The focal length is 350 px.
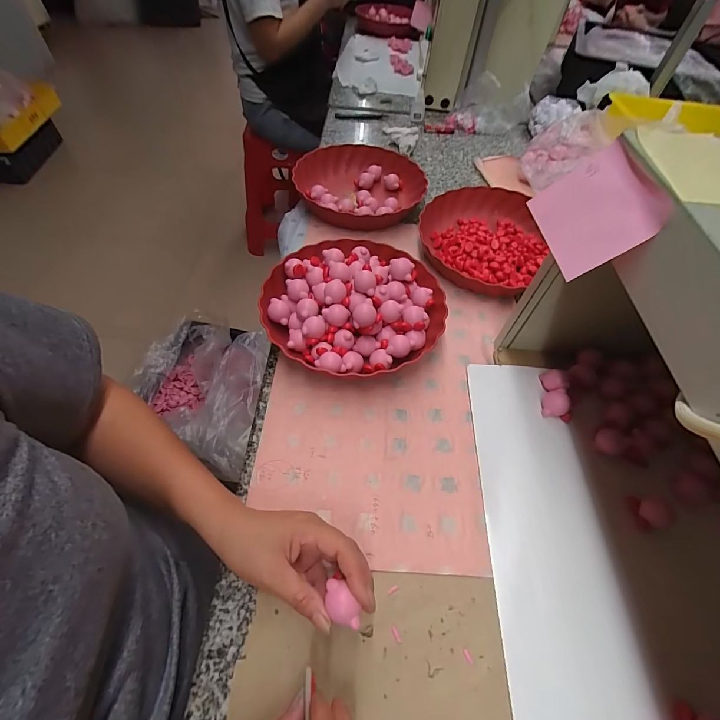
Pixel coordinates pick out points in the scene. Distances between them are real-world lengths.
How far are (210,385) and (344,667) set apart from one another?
2.906 feet

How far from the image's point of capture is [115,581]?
0.228 m

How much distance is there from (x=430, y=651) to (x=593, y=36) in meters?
1.353

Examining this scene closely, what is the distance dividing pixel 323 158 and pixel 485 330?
19.30 inches

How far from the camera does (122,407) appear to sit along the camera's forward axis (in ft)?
1.132

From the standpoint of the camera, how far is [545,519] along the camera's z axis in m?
0.362

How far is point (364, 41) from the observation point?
3.981 feet

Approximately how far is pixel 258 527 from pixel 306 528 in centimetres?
4.2

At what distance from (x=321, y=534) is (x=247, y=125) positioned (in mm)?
1633

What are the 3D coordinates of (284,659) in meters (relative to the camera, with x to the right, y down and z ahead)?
(-0.064, 0.254, 0.294)

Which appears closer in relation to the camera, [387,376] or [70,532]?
[70,532]

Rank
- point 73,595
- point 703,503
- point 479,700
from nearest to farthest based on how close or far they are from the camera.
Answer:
point 73,595, point 479,700, point 703,503

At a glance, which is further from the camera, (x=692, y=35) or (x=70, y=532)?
(x=692, y=35)

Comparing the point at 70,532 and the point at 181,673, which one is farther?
the point at 181,673

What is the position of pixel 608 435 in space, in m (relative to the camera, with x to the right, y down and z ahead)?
(0.274, 0.083, 0.381)

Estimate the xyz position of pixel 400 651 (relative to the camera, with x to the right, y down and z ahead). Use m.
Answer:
(0.035, 0.252, 0.299)

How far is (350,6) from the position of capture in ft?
3.817

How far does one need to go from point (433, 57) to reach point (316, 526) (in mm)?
971

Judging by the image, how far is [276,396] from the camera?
0.431 m

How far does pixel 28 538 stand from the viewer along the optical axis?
0.629 feet

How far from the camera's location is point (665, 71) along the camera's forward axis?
2.629ft

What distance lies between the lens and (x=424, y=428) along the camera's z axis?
0.416 metres

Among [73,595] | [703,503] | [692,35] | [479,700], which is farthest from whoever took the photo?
[692,35]
